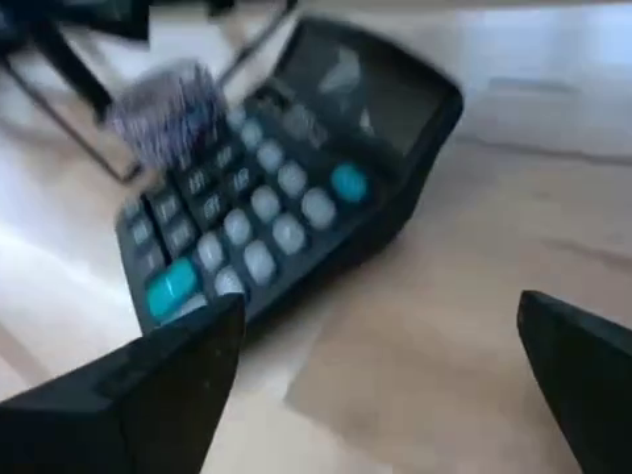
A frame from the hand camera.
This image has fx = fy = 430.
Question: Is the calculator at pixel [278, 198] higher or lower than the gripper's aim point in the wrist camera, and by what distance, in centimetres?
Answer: Up 1.5 cm.

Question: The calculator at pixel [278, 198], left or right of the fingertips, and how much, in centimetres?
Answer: Left 3.5 cm.

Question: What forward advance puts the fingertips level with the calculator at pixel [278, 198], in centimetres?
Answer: 5.1 cm.

